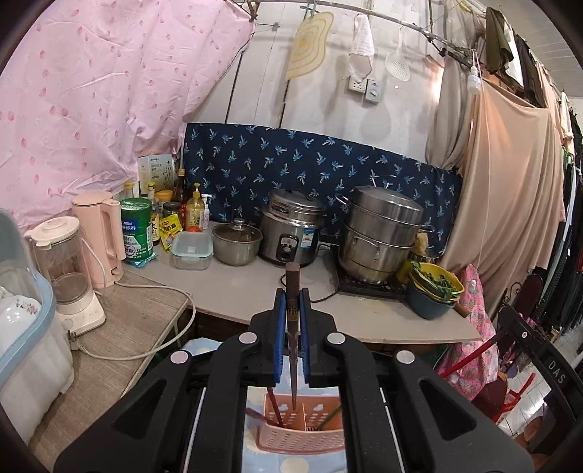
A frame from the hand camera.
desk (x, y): column 255, row 287
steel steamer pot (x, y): column 379, row 232
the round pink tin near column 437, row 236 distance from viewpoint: no round pink tin in this image
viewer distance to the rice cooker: 79.1 cm
